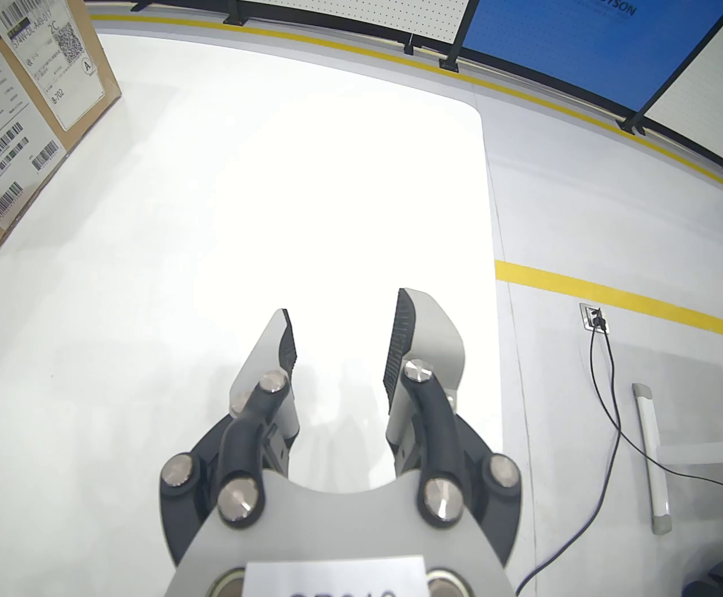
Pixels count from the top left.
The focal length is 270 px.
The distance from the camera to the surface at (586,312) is 107.2 cm.
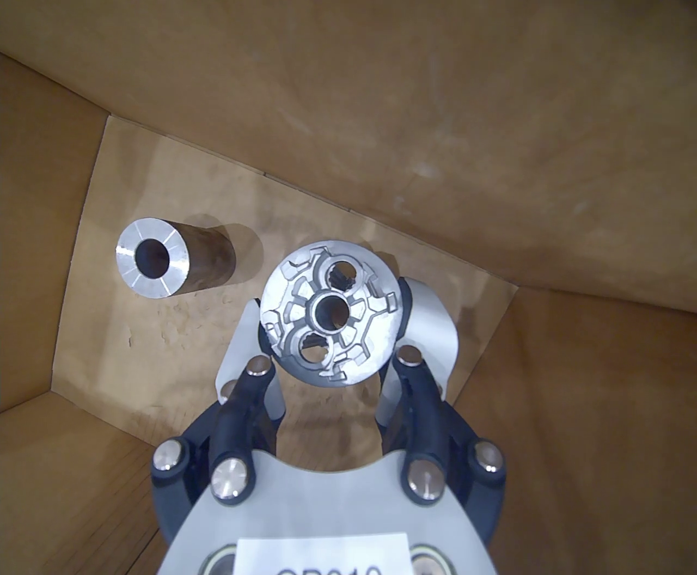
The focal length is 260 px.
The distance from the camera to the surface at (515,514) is 10.9 cm.
